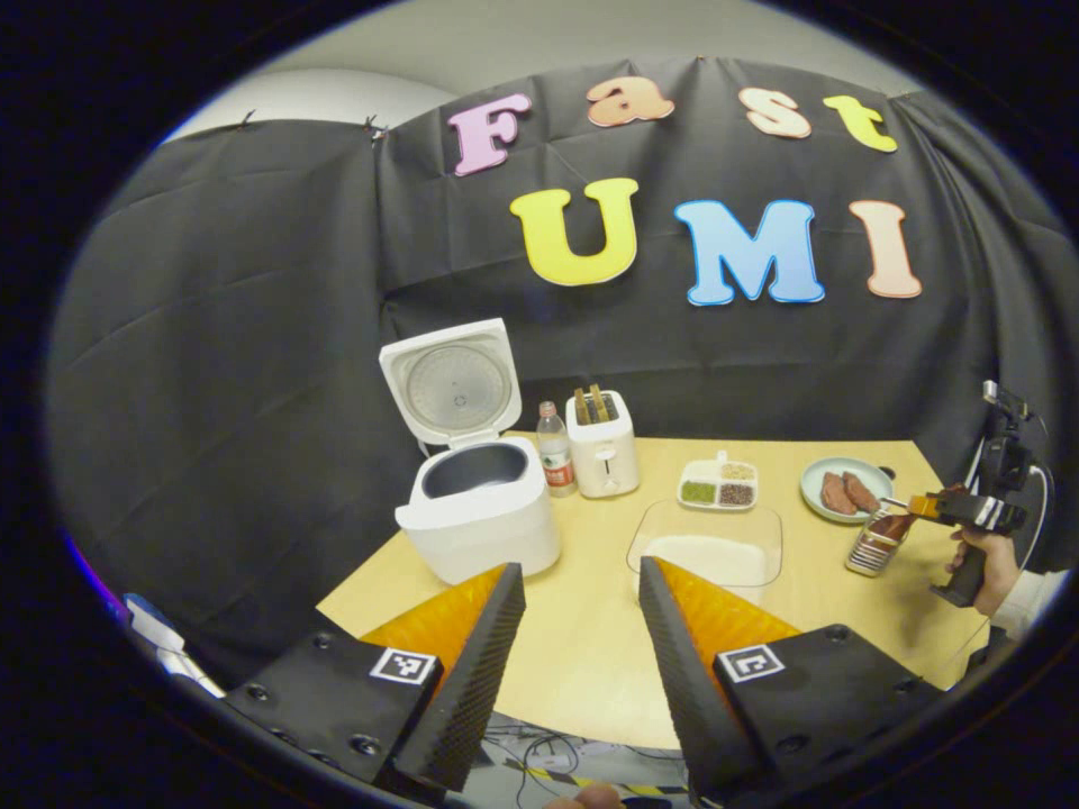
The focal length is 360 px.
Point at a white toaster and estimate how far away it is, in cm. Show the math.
Location: (605, 447)
Opposite edges: (571, 450), (634, 438)
Apparent span = sqrt((634 - 571)^2 + (450 - 438)^2) = 64 px
Physical span ≈ 13.9 cm
Distance = focal length * physical span / apparent span = 360 * 13.9 / 64 = 78.2 cm
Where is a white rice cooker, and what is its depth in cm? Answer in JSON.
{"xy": [474, 518], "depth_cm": 49.3}
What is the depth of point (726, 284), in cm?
84.6
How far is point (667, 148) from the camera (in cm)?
68.5
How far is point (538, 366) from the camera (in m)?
1.135
